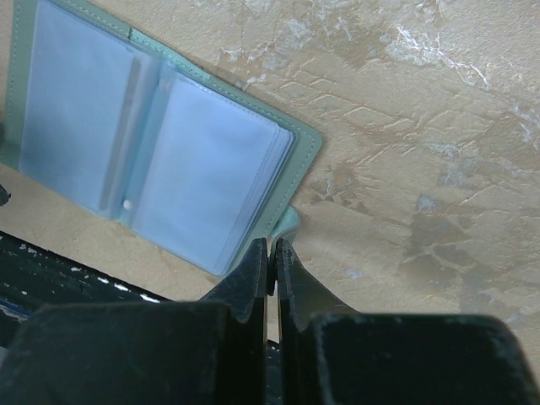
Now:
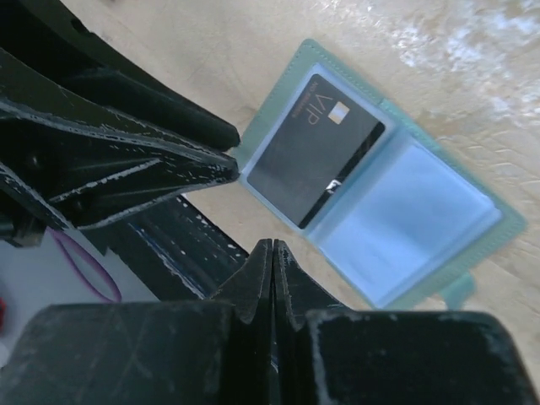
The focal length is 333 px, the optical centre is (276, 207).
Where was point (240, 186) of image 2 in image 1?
[55, 197]
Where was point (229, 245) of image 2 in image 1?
[73, 269]
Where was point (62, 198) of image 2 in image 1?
out of view
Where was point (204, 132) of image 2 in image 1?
moved
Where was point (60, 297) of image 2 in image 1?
out of view
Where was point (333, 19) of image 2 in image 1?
out of view
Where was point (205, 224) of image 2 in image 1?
[34, 253]
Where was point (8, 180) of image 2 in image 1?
out of view
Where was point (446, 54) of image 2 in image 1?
out of view
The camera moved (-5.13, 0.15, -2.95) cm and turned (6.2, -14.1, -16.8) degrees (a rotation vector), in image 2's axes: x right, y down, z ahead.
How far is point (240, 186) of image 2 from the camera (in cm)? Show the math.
Match in image 1: (55, 197)
Lens distortion: small
Without the rotation = (55, 197) rotated by (-6.2, 14.1, 16.8) degrees = (164, 187)
Disparity in x = 164 − 240 = -76 px
Pixels from centre = 164 − 276 = -112 px
Depth = (focal length × move right − pixels from centre × move ahead) / disparity = (333 × (-5.13) − (-112) × (-2.95)) / (-76) = (-1708.29 − 330.4) / (-76) = -2038.69 / (-76) = 26.8 cm
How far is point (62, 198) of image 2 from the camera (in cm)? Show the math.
Match in image 1: out of view, so can't triangulate
Estimated depth ≈ 13.7 cm
